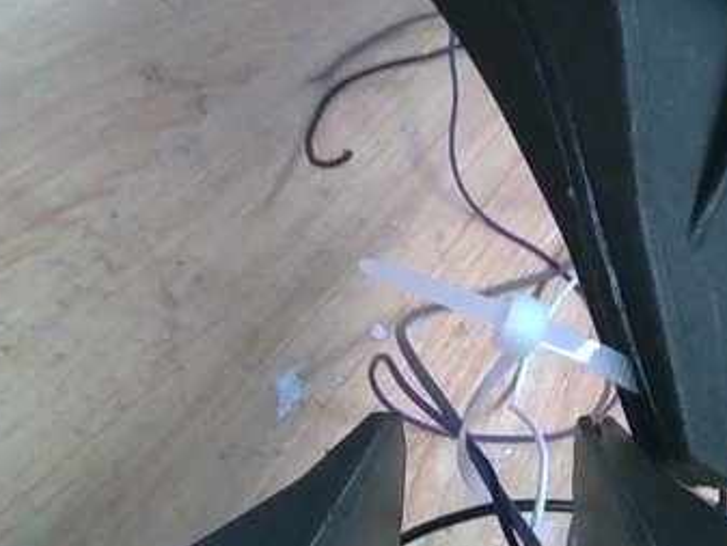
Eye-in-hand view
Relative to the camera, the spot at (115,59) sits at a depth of 0.310 m.
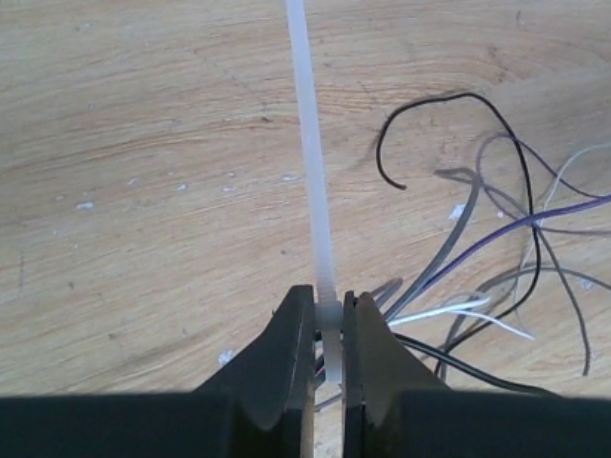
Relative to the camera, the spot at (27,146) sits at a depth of 0.312 m.
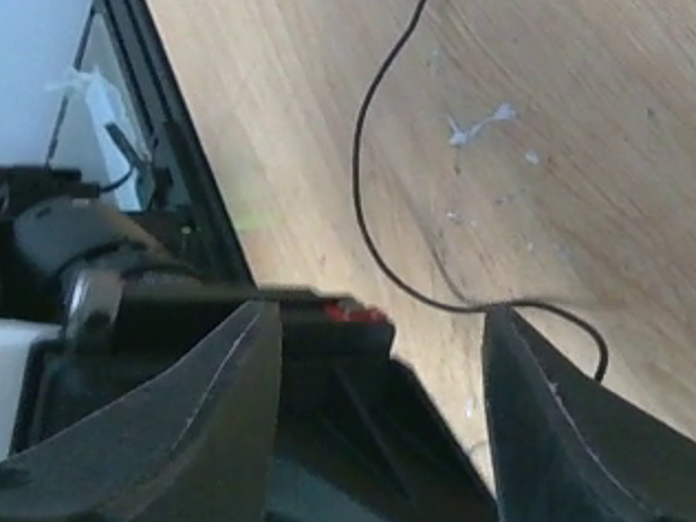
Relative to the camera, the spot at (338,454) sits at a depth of 0.215 m.
